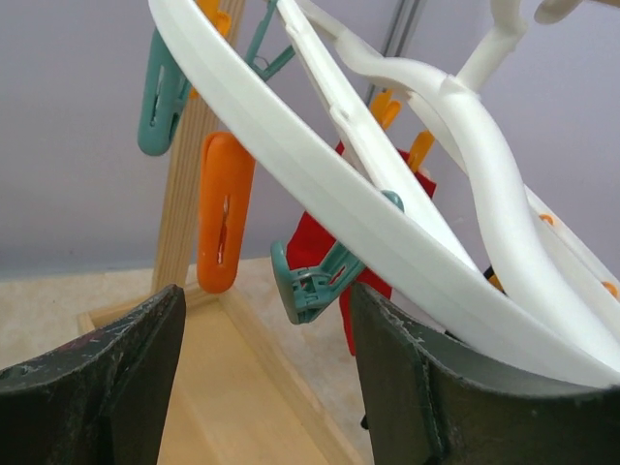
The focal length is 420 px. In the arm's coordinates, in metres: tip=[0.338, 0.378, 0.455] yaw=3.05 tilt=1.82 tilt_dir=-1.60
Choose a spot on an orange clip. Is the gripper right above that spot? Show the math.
Orange clip: at (224, 213)
Spot straight below the gripper: below the image
Error right in the image ≈ -0.020 m
Error up in the image ≈ 0.021 m
Image right, in the arm's axes = (cos(yaw), sin(yaw)) = (cos(3.05), sin(3.05)) = (-0.996, 0.091)
Image up, in the arm's axes = (-sin(yaw), cos(yaw)) = (-0.091, -0.996)
Move = error right × image right + error up × image up = -0.020 × (-0.996, 0.091) + 0.021 × (-0.091, -0.996) = (0.018, -0.023) m
New position = tip + move = (0.338, 0.378) + (0.018, -0.023) = (0.356, 0.355) m
Distance to move = √(0.018² + (-0.023)²) = 0.029 m
Lined up (within 0.02 m)? 0.029 ≥ 0.02, so no
